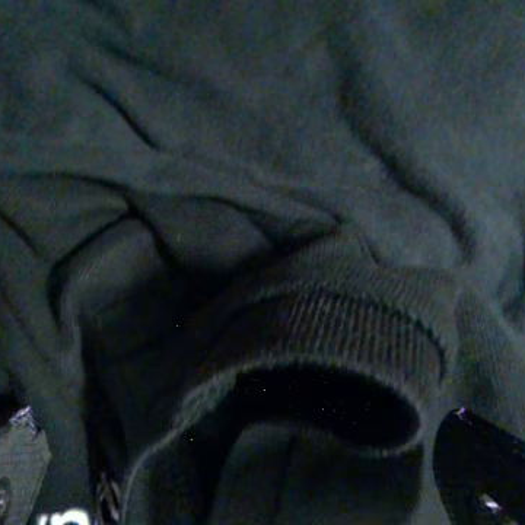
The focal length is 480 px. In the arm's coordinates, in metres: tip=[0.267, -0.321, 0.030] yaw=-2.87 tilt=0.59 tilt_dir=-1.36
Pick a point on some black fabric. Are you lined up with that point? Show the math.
Black fabric: pixel (136, 204)
Spot straight below the gripper: (236, 431)
Offset right in the image ≈ -0.024 m
Offset up in the image ≈ 0.051 m
Image right, in the arm's axes = (cos(yaw), sin(yaw)) = (cos(-2.87), sin(-2.87)) = (-0.963, -0.268)
Image up, in the arm's axes = (-sin(yaw), cos(yaw)) = (0.268, -0.963)
Move = offset right · image right + offset up · image up = -0.024 · (-0.963, -0.268) + 0.051 · (0.268, -0.963) = (0.037, -0.043) m
Goal = tip + move = (0.267, -0.321) + (0.037, -0.043) = (0.304, -0.364) m
Length of the move = √(0.037² + (-0.043)²) = 0.057 m
Lined up (within 0.02 m)? 0.057 ≥ 0.02, so no
